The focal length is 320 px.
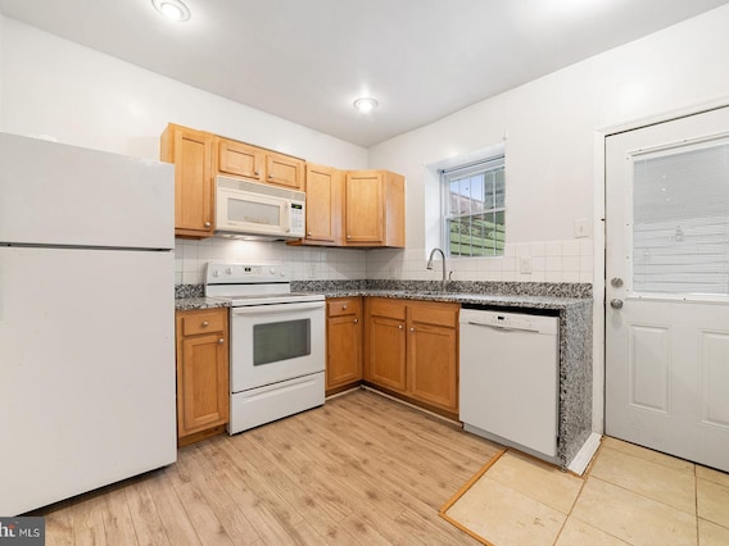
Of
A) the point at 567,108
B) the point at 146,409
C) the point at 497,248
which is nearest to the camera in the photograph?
the point at 146,409

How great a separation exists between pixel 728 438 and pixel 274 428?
2708 millimetres

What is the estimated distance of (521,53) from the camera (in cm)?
217

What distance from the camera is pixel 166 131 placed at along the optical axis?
2327mm

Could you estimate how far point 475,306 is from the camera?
2.23 meters

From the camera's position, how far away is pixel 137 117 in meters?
2.37

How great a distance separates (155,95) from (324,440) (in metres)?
2.79

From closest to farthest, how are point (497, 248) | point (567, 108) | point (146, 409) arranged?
point (146, 409) → point (567, 108) → point (497, 248)

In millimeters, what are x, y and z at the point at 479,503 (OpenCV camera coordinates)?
(560, 1123, 1573)

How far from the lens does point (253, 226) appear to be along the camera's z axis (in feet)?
8.52

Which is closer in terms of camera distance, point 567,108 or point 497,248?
point 567,108

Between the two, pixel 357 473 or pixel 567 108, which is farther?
pixel 567 108

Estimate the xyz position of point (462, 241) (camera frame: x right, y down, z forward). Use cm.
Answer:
(99, -32, 326)

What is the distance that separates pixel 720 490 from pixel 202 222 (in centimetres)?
343

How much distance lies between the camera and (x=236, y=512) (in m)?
1.51

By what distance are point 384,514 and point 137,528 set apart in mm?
1078

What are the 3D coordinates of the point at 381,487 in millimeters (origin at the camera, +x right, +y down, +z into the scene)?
(91, 1117, 1681)

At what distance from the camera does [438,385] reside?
2458 mm

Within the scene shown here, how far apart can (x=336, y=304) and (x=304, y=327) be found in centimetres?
40

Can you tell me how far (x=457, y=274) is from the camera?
300 centimetres

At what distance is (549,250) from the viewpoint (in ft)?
7.86

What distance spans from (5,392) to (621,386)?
3.30 meters

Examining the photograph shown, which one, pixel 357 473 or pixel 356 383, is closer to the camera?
pixel 357 473
